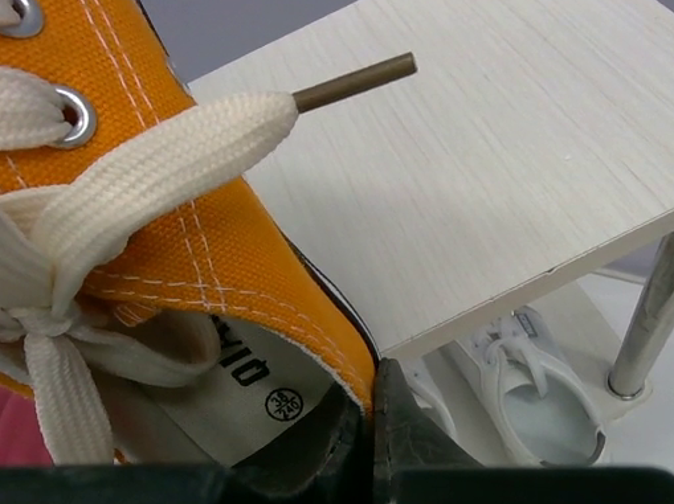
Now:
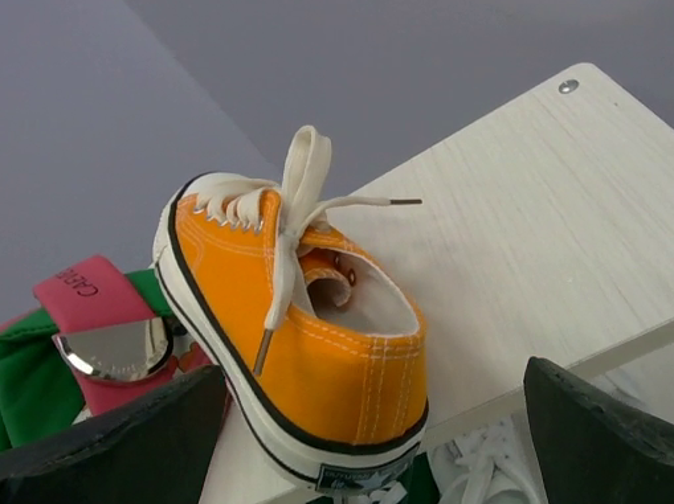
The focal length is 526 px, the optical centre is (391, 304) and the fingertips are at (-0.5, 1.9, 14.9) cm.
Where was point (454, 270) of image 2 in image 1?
[414, 145]
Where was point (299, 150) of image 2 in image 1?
out of view
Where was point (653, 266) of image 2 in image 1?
[662, 142]
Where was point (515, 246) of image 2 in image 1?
[491, 120]
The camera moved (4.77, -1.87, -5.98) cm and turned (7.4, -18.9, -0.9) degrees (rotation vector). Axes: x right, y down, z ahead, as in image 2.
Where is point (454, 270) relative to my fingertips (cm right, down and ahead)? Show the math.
In image 1: (414, 145)
Lens distortion: small
Corrected for the turn = (414, 145) rotated by (-7.4, 18.9, 0.9) degrees = (596, 210)
Parallax in x = 596 - 454 = 142 px
Pixels from centre = 596 - 391 = 205 px
Depth = (focal length · move right - pixels from centre · move ahead) / parallax = (526 · 4.77 - 205 · (-5.98)) / 142 = (2509.02 - (-1225.9)) / 142 = 3734.92 / 142 = 26.3 cm
Right of the camera = (x - centre x) · depth / focal length = (454 - 391) · 26.3 / 526 = 3.2 cm
Down from the camera = (y - centre y) · depth / focal length = (270 - 304) · 26.3 / 526 = -1.7 cm
From the fingertips = (right, down, depth) - fingertips = (3.2, -1.7, 26.3) - (-0.5, 1.9, 14.9) = (3.7, -3.6, 11.4) cm
Between the fingers? no
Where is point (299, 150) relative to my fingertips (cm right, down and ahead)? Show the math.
In image 1: out of view, so can't triangulate
Depth ≈ 23.1 cm
Right of the camera = (x - centre x) · depth / focal length = (299 - 391) · 23.1 / 526 = -4.0 cm
Down from the camera = (y - centre y) · depth / focal length = (150 - 304) · 23.1 / 526 = -6.8 cm
From the fingertips = (right, down, depth) - fingertips = (-4.0, -6.8, 23.1) - (-0.5, 1.9, 14.9) = (-3.5, -8.7, 8.2) cm
Between the fingers? no
